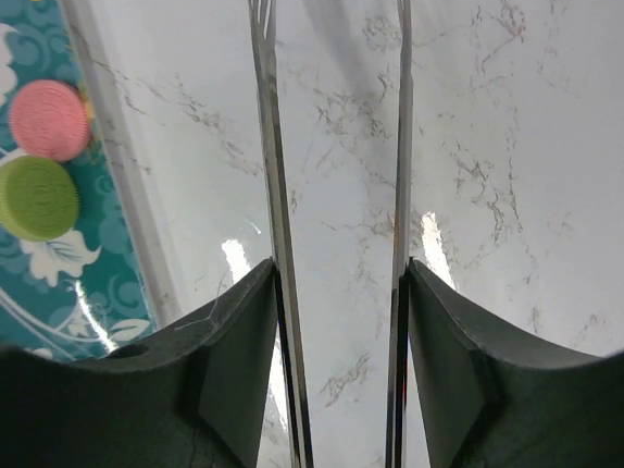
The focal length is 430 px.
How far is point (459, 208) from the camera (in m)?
0.230
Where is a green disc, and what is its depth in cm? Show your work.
Position in the image: (38, 197)
Edge pixels: (40, 157), (40, 241)
Span in pixels = 241 − 157 = 84 px
Physical span ≈ 4.3 cm
Distance from the camera = focal length × physical span ÷ span in pixels = 430 × 4.3 ÷ 84 = 22.0 cm
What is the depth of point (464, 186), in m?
0.228
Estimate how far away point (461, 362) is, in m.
0.077
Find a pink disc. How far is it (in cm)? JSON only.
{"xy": [49, 120], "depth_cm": 22.9}
